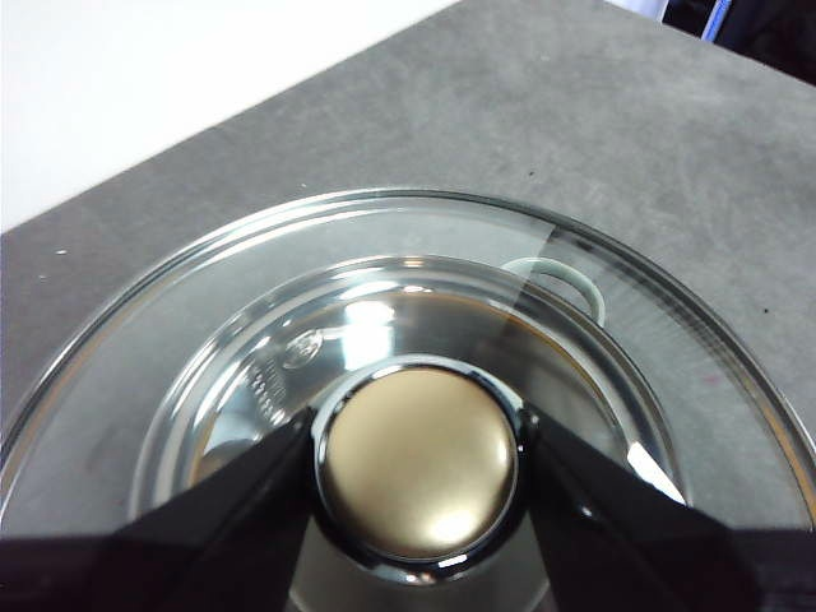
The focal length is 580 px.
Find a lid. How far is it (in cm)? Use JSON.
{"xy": [403, 300], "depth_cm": 21.3}
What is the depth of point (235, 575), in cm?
8.9
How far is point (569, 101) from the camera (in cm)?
66.0
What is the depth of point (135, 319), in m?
0.192
